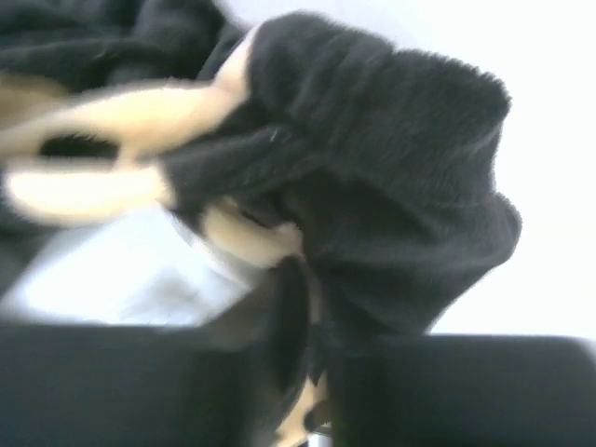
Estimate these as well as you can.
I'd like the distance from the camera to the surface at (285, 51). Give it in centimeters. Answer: About 16.7 centimeters.
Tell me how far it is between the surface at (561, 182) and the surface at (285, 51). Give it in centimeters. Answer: About 21.5 centimeters.
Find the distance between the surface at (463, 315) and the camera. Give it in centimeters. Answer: About 29.0 centimeters.
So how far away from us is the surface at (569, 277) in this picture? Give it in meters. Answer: About 0.264 meters.
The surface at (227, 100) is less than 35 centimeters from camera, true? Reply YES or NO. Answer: YES.
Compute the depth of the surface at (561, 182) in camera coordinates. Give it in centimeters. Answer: About 25.3 centimeters.
